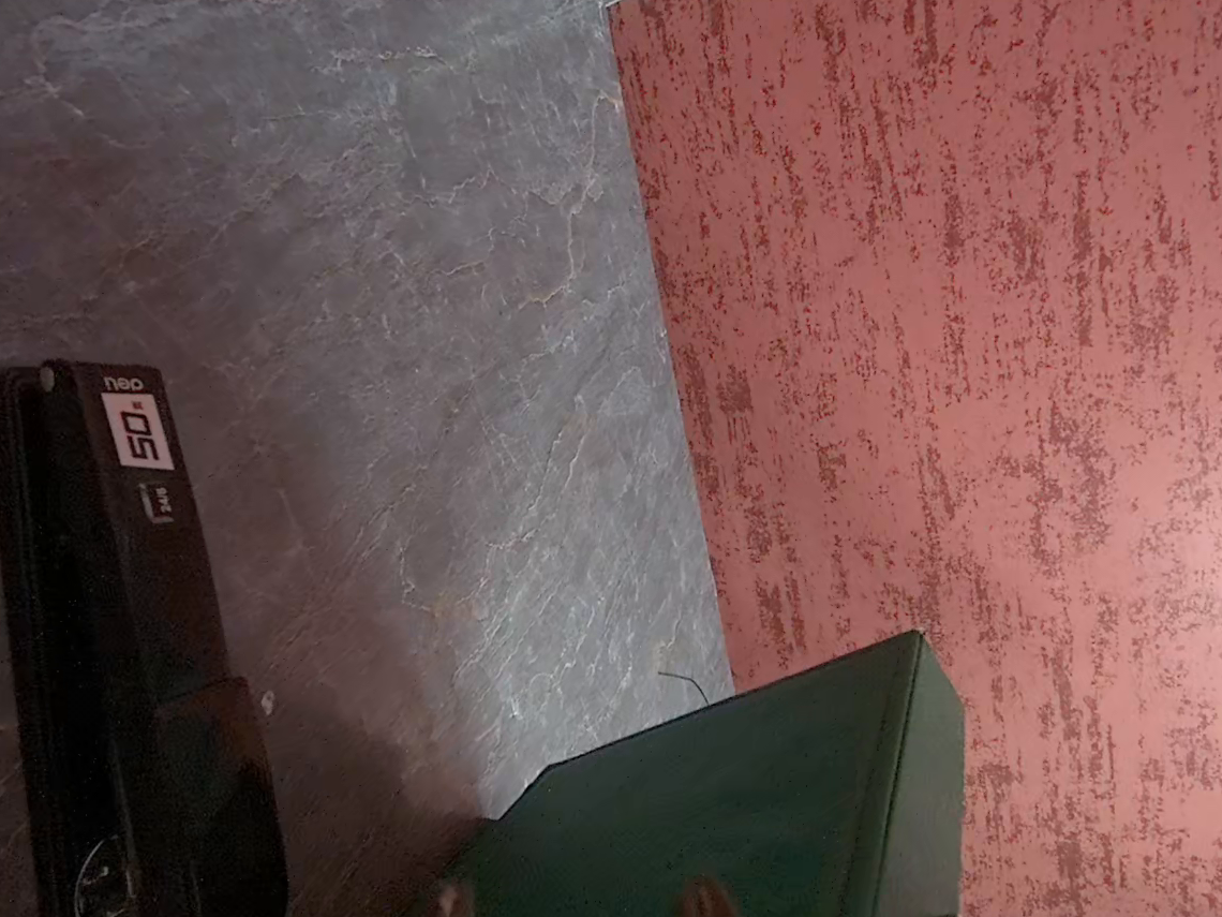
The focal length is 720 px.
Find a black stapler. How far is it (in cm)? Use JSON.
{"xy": [154, 823], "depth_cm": 17.0}
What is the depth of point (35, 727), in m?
0.186
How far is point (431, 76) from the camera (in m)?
0.360
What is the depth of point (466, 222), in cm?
37.6
